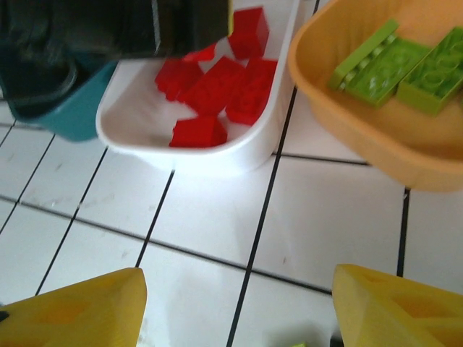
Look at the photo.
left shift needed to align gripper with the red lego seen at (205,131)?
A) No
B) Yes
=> B
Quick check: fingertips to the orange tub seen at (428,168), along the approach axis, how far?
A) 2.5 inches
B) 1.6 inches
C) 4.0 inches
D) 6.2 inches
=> A
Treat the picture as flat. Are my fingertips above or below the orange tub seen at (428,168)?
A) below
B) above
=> A
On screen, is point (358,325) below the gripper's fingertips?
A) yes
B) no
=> A
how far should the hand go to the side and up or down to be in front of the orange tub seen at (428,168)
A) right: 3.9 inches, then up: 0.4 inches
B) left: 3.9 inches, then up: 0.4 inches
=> A
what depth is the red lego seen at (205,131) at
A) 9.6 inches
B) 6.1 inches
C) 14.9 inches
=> A
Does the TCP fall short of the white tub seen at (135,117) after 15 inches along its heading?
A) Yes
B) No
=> B
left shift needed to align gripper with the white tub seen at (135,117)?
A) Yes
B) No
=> A
